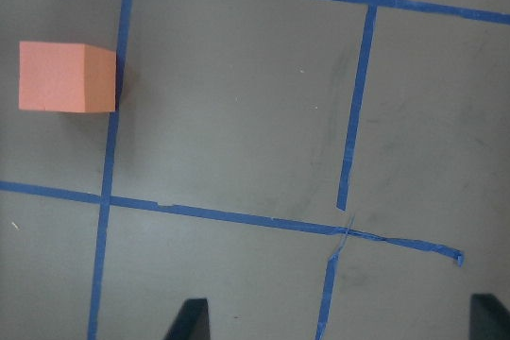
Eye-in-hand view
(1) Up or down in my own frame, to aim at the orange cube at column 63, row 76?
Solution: Up.
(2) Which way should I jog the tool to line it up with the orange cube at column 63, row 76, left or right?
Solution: Left.
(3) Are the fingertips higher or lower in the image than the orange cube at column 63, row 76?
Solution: Lower.
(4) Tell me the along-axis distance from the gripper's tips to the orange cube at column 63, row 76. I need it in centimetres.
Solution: 23.4cm.
